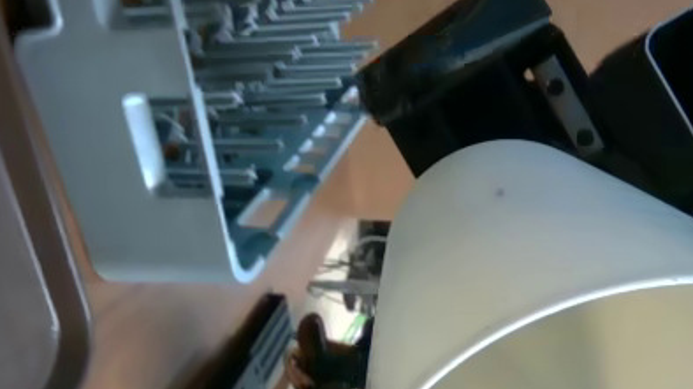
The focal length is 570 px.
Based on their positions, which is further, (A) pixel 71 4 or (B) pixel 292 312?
(B) pixel 292 312

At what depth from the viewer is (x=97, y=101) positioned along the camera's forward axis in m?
0.315

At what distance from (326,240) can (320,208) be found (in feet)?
0.185

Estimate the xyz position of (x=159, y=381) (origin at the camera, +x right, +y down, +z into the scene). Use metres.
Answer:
(-0.147, 0.147, 0.446)

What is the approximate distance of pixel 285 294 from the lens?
67.2 centimetres

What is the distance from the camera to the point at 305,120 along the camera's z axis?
1.969 ft

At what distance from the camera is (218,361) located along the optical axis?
0.539 m

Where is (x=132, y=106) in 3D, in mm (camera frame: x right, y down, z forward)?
(-117, -48, 315)

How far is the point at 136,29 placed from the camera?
0.294 m

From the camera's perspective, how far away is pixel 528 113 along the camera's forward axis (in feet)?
0.672

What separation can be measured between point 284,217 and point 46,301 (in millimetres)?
177

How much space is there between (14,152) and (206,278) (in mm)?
130

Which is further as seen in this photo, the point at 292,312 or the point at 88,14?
the point at 292,312

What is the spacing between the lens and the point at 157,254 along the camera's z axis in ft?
1.179

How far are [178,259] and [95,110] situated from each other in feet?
0.334

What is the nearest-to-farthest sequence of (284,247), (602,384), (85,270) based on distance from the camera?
(602,384)
(85,270)
(284,247)

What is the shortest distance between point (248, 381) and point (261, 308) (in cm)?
8.8

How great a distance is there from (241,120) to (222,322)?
19.4cm

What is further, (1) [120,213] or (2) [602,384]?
(1) [120,213]

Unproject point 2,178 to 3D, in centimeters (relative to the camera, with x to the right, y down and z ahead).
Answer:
(-18.1, -0.8, 30.3)

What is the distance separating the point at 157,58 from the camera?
29.9 centimetres

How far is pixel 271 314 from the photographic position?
63.3 cm

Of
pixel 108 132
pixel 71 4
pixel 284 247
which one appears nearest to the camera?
pixel 71 4
